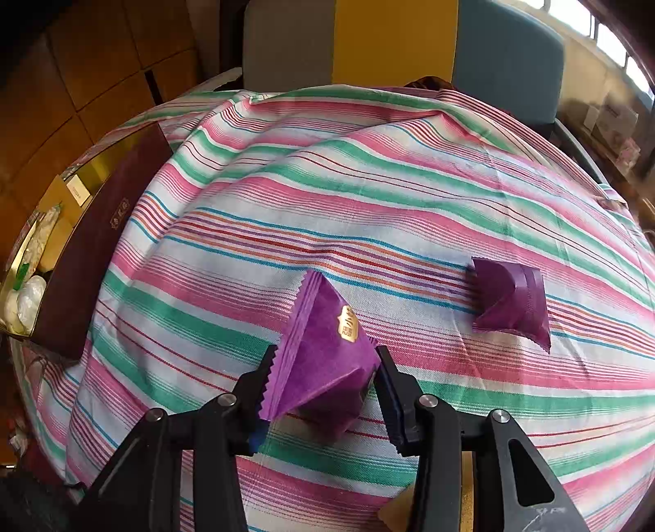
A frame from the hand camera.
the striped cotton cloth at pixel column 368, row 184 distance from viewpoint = 18.8 centimetres
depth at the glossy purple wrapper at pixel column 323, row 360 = 8.3 centimetres
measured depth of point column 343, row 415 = 10.8 centimetres
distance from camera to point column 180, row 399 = 11.0 centimetres
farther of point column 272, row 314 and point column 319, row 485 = point column 272, row 314
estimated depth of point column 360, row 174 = 19.4 centimetres
